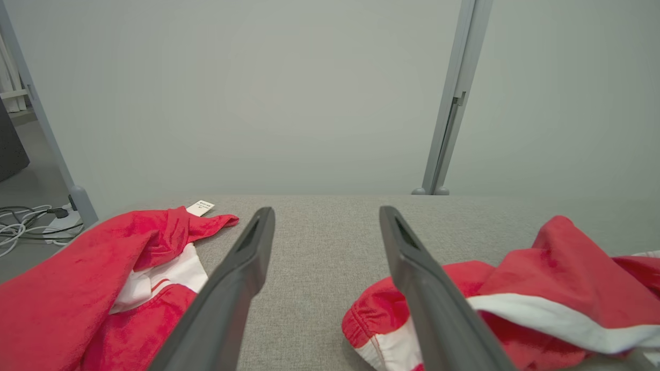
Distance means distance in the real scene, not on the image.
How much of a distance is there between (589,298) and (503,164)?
67.4cm

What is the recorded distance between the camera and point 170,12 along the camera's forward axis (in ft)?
1.78

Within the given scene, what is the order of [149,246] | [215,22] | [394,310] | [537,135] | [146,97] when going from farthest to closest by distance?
[537,135], [146,97], [215,22], [149,246], [394,310]

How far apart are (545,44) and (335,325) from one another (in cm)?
77.7

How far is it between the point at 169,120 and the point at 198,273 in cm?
52.7

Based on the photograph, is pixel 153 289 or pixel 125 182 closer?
pixel 153 289

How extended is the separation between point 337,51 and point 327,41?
3.0 centimetres

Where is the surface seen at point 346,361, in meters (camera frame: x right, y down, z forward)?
(0.012, 0.131, 0.188)

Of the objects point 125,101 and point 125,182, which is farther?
point 125,182

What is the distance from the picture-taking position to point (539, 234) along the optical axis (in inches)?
9.72

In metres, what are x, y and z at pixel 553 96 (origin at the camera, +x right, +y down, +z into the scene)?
(0.572, -0.228, 0.650)

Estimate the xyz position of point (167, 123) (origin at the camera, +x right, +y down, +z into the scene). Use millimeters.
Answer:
(-395, -150, 642)

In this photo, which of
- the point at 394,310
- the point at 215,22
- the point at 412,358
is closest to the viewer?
the point at 412,358

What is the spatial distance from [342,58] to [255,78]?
20.1 cm

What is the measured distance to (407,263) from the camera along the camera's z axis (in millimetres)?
77

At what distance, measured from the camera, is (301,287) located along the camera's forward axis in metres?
0.25

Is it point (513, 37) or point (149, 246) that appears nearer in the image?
point (149, 246)

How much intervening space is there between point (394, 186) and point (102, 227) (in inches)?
25.14

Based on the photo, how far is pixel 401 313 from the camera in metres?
0.18

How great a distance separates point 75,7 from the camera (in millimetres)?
525

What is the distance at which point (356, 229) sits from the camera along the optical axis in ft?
1.11

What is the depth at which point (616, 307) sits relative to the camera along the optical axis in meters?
0.17

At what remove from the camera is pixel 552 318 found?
140 millimetres
